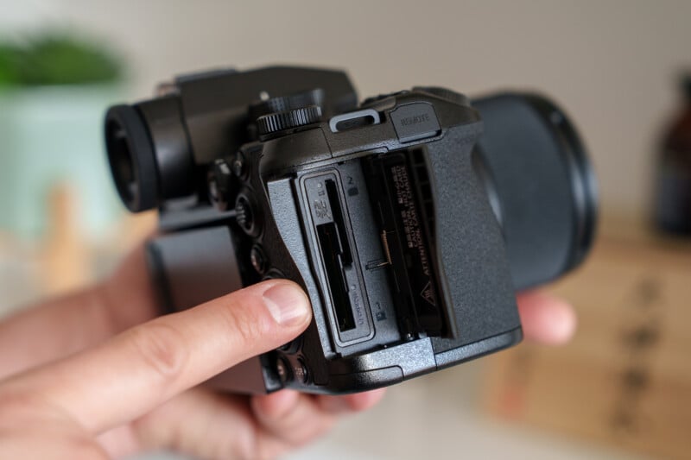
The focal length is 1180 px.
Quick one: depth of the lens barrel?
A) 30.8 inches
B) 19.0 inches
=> B
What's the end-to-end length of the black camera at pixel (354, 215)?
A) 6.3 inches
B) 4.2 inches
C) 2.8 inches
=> A
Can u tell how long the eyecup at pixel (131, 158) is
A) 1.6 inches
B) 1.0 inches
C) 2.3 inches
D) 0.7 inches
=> A
